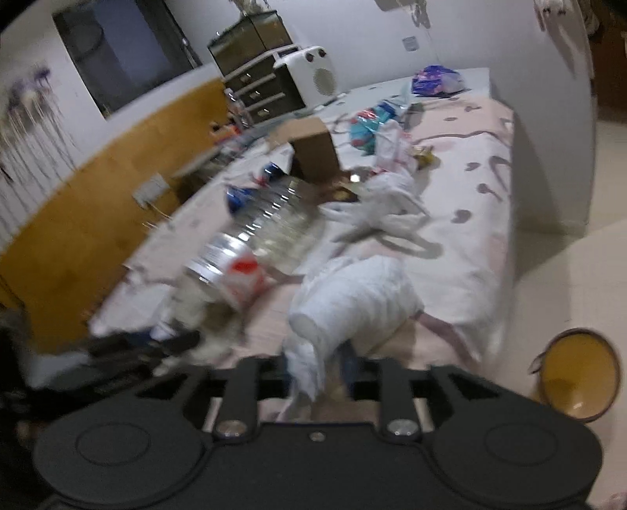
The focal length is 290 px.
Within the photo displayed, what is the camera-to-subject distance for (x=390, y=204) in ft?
0.815

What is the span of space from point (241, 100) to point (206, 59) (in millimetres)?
529

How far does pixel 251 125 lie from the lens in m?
1.175

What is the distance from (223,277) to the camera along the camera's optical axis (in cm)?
24.9

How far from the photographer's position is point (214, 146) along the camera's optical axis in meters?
1.283

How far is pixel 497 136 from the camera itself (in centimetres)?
34.1

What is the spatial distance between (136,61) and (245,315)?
1.578m

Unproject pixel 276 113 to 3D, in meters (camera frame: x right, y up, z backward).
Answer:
(-0.182, 0.662, -1.082)

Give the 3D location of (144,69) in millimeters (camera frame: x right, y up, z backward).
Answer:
(-899, 1036, -1015)

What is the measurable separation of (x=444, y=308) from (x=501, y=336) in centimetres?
87.5

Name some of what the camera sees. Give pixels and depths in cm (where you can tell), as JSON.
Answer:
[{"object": "yellow bowl-like bin", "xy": [576, 377]}, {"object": "tissue wad", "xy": [353, 302]}, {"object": "bottle", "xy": [259, 239], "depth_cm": 28.7}]

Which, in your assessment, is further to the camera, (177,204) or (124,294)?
(177,204)

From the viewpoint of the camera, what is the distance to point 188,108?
1196 mm

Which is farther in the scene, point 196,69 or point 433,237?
point 196,69

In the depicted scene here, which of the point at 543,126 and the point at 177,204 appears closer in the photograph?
the point at 543,126

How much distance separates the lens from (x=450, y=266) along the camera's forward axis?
210 millimetres

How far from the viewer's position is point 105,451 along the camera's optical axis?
0.038 meters

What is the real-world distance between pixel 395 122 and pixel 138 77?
146.2 centimetres
